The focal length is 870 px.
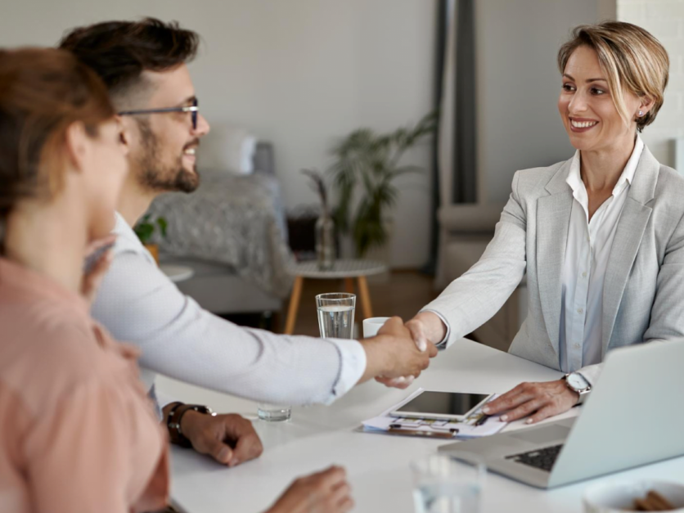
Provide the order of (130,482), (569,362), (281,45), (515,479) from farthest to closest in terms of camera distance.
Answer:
(281,45)
(569,362)
(515,479)
(130,482)

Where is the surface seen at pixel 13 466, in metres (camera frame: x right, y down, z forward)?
(-0.30, 0.19, 0.79)

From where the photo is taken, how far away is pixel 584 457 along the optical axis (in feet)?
3.49

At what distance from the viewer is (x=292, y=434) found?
1339 millimetres

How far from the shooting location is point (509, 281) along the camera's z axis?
1.99 metres

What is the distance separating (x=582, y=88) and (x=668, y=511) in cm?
133

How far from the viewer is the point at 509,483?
1.10 meters

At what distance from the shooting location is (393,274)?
23.8 ft

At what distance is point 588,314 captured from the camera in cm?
193

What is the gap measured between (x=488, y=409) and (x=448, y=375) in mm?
280

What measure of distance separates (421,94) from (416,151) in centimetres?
49

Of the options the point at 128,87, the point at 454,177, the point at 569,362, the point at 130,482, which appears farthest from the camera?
the point at 454,177

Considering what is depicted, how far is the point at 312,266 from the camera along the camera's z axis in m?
4.89

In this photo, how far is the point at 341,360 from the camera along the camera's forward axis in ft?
4.16

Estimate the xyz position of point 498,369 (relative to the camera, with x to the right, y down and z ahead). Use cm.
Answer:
(31, 22, 171)

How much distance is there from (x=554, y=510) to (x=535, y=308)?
3.33ft

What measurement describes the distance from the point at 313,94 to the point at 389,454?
6512mm

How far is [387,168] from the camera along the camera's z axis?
7.33m

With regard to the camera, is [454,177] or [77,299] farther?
[454,177]

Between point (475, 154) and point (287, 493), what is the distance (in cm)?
545

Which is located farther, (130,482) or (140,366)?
(140,366)

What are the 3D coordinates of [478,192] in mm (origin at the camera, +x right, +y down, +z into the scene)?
(930, -436, 5911)
